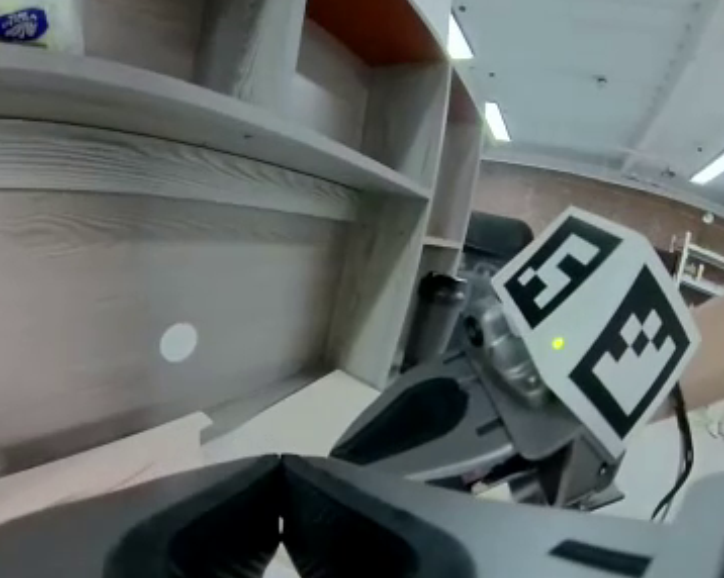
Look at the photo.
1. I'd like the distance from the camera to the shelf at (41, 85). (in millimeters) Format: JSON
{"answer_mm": 81}
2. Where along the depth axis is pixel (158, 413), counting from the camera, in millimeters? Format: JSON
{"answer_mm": 299}
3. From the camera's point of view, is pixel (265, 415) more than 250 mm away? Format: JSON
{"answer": true}
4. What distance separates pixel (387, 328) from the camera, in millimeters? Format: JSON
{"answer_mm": 511}
